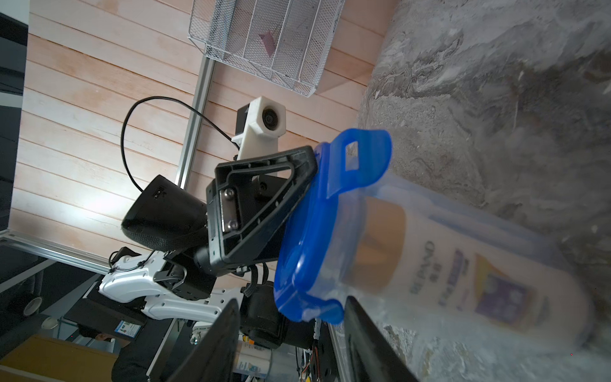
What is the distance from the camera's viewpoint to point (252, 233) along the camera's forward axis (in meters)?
0.126

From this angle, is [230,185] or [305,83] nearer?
[230,185]

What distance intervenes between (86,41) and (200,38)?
34.6 centimetres

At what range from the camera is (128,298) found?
374 millimetres

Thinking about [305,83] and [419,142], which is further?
[305,83]

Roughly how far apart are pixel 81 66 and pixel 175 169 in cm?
35.6

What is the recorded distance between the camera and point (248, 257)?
13.8 cm

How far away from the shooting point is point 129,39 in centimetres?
58.1

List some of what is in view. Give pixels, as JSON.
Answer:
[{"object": "white bottle", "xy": [463, 275]}]

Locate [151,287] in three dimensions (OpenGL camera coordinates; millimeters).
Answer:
(-231, -150, -348)

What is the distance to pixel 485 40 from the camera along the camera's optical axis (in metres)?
0.216

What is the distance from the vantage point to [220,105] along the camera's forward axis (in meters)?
0.621

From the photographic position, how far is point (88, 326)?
66.5 centimetres

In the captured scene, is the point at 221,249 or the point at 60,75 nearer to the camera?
the point at 221,249

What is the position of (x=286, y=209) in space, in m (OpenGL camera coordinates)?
(-0.004, -0.011, -0.120)

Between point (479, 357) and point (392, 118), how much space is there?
1.044 feet

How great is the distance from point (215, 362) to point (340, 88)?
66.0 cm

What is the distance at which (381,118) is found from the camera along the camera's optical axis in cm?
41.6
